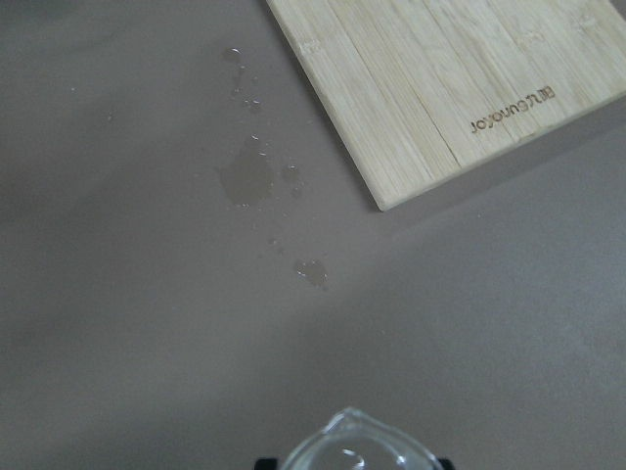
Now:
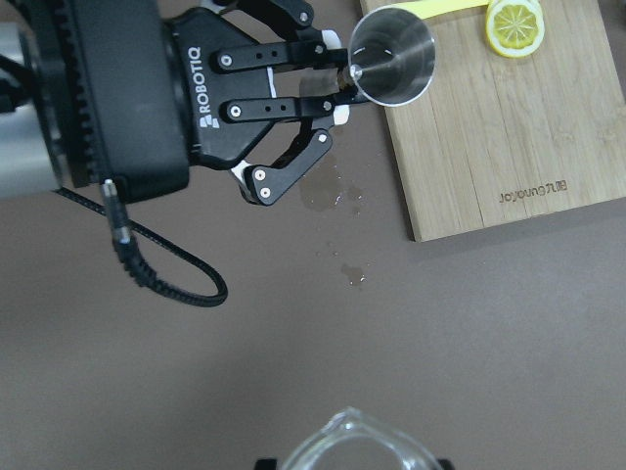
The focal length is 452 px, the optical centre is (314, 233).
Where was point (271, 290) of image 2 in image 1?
[210, 317]
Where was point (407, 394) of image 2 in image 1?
[423, 416]
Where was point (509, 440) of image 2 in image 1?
[590, 450]
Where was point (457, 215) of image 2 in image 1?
[422, 163]
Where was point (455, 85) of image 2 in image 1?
[377, 18]
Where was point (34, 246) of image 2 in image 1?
out of view
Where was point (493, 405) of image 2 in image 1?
[551, 405]
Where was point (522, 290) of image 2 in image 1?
[541, 237]
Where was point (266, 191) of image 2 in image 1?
moved
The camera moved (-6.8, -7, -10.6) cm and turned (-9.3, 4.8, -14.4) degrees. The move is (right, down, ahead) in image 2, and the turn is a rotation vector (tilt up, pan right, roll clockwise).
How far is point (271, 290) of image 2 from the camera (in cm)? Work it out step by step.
In image 1: (210, 317)
Lens distortion: small
Corrected for the turn = (210, 317) rotated by (9.3, -4.8, 14.4) degrees = (162, 211)
Disparity in x = 162 - 271 = -109 px
Pixels from centre = 162 - 314 = -152 px
Depth = (focal length · move right - pixels from centre · move ahead) / disparity = (452 · (-6.8) - (-152) · (-10.6)) / (-109) = (-3073.6 - 1611.2) / (-109) = -4684.8 / (-109) = 43.0 cm
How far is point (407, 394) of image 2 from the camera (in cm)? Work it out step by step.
In image 1: (423, 416)
Lens distortion: small
Corrected for the turn = (423, 416) rotated by (9.3, -4.8, 14.4) degrees = (343, 349)
Disparity in x = 343 - 407 = -64 px
Pixels from centre = 343 - 314 = 29 px
Depth = (focal length · move right - pixels from centre · move ahead) / disparity = (452 · (-6.8) - 29 · (-10.6)) / (-64) = (-3073.6 - (-307.4)) / (-64) = -2766.2 / (-64) = 43.2 cm
